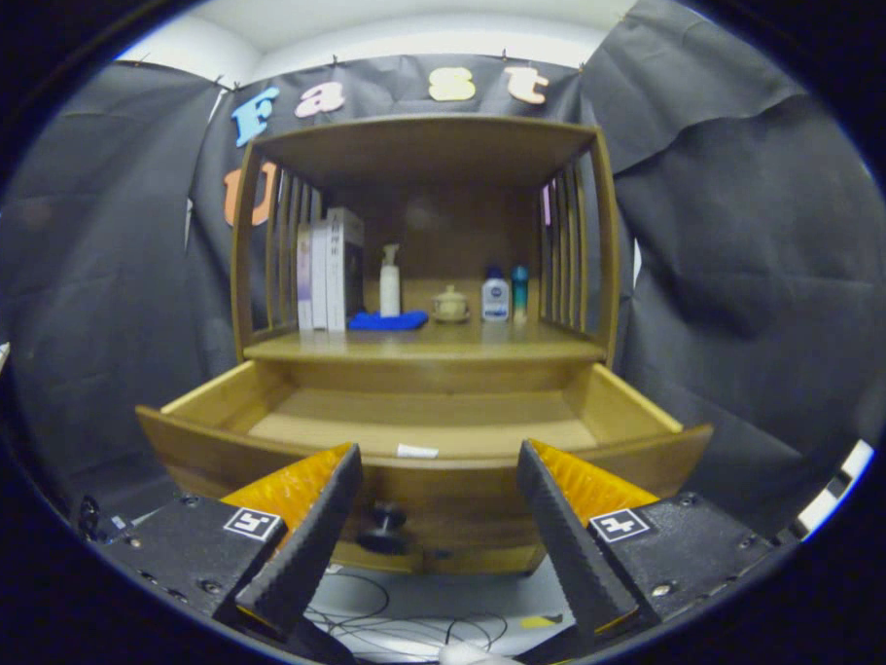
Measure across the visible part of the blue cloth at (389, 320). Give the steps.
Real size ~ 15.3 cm
Edge pixels: (349, 322), (427, 320)
Apparent size = sqrt((427 - 349)**2 + (322 - 320)**2) = 78 px
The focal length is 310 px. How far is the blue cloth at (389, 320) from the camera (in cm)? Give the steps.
Depth = focal length * real size / apparent size = 310 * 15.3 / 78 = 60.8 cm
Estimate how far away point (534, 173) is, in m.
0.564
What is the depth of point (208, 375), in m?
0.986
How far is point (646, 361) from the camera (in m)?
0.872
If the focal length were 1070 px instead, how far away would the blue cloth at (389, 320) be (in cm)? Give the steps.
Depth = focal length * real size / apparent size = 1070 * 15.3 / 78 = 209.9 cm
